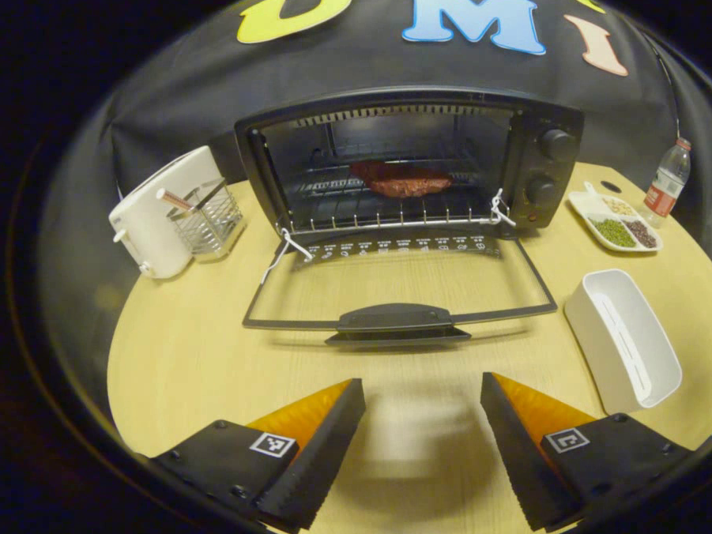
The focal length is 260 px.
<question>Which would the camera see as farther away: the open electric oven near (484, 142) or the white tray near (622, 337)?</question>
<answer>The open electric oven.</answer>
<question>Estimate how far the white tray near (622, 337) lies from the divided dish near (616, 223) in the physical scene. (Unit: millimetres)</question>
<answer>Somewhere around 226 millimetres.</answer>
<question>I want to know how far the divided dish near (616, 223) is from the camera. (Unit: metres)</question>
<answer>Its depth is about 0.224 metres.</answer>
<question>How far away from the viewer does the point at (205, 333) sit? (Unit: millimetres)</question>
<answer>Estimated at 274 millimetres.</answer>
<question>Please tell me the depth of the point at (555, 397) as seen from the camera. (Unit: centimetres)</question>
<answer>It's 13.4 centimetres away.</answer>
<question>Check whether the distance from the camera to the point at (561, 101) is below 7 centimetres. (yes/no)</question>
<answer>no</answer>
